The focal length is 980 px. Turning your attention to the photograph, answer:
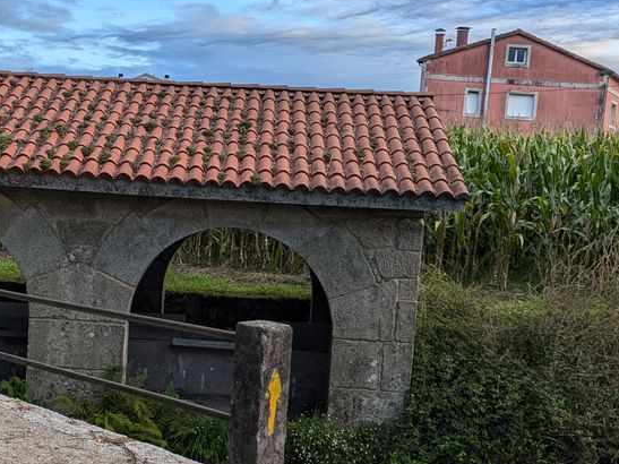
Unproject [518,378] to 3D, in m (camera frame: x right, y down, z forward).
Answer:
(2.09, 1.48, 10.11)

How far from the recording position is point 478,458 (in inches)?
378

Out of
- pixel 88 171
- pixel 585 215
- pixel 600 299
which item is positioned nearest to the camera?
pixel 88 171

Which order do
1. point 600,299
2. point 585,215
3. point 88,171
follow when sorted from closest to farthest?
point 88,171 → point 600,299 → point 585,215

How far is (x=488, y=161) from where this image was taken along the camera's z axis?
14549 millimetres

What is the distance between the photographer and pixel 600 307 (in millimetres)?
10717

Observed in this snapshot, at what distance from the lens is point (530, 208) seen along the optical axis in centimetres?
1414

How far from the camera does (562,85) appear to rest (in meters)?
41.0

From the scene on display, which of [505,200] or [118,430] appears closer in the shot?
[118,430]

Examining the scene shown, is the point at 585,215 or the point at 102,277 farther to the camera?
the point at 585,215

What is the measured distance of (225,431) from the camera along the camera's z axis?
974cm

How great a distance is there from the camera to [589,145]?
1526 cm

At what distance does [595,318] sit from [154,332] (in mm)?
4923

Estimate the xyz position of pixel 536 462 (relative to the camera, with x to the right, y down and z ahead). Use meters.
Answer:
(2.18, 2.23, 9.67)

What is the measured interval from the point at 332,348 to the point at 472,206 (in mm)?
5255

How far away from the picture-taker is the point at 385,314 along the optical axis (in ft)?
31.7

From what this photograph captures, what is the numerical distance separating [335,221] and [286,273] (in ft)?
22.3

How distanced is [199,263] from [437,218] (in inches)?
175

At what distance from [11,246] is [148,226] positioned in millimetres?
1455

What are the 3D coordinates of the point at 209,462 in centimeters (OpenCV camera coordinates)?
(-98, 229, 959)

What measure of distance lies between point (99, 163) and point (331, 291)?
2.59 metres

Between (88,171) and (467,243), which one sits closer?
(88,171)

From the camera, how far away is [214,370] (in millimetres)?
11376
